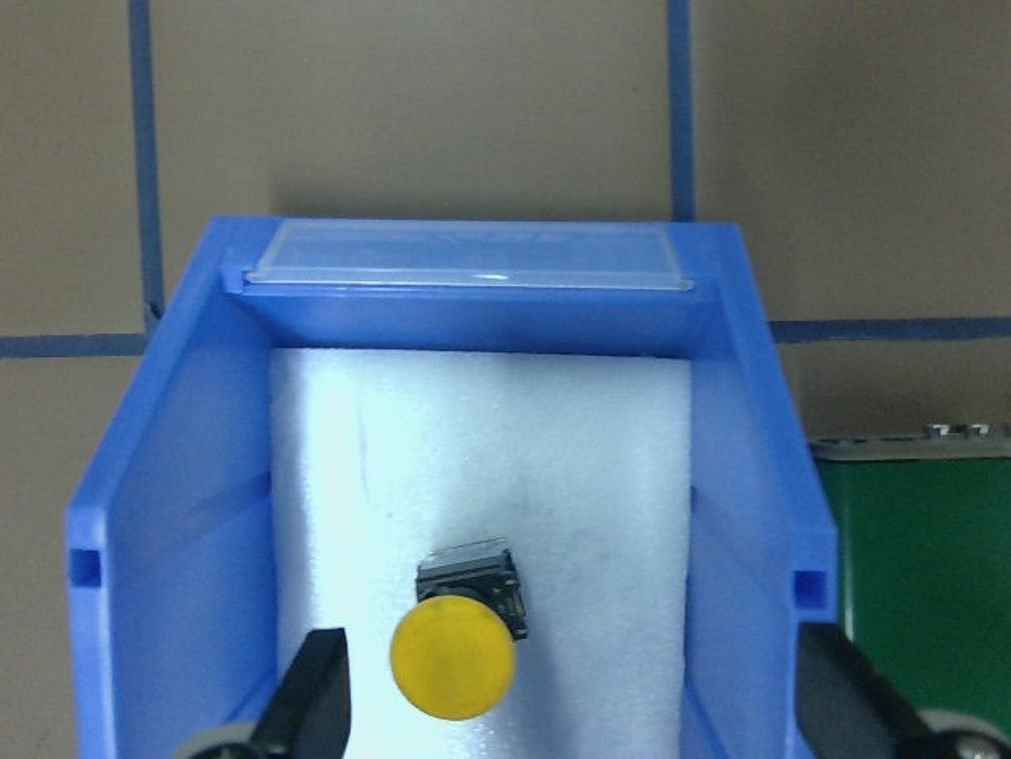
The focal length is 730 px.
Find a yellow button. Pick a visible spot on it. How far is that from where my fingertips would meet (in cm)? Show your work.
Where the fingertips would meet: at (566, 645), depth ≈ 16.0 cm
Yellow button: at (451, 649), depth ≈ 21.8 cm
Ahead = object depth − fingertip depth = 21.8 − 16.0 = 5.8 cm
Right of the fingertips ≈ -3.0 cm
Down from the fingertips ≈ 2.2 cm
Straight-line distance = √(ahead² + right² + down²) = √(5.8² + (-3.0)² + 2.2²) = 6.9 cm
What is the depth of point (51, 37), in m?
0.33
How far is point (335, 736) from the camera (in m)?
0.14
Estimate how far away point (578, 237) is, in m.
0.27
